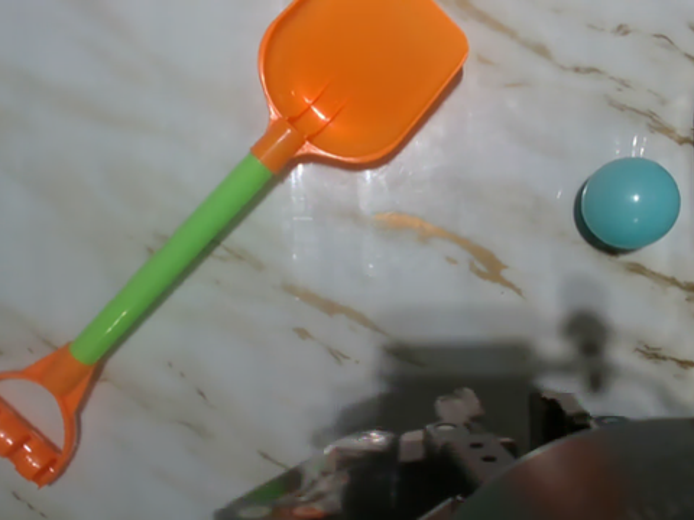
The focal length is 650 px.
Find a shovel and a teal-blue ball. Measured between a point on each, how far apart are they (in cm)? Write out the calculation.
Shovel: at (360, 57), depth ≈ 40.3 cm
Teal-blue ball: at (631, 195), depth ≈ 38.1 cm
Gap across the image ≈ 18.1 cm
Depth gap = 40.3 − 38.1 = 2.2 cm
Straight-line distance = √(gap across the image² + depth gap²) = √(18.1² + 2.2²) = 18.2 cm
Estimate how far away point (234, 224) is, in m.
0.42
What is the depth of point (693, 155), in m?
0.43
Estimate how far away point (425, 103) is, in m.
0.40
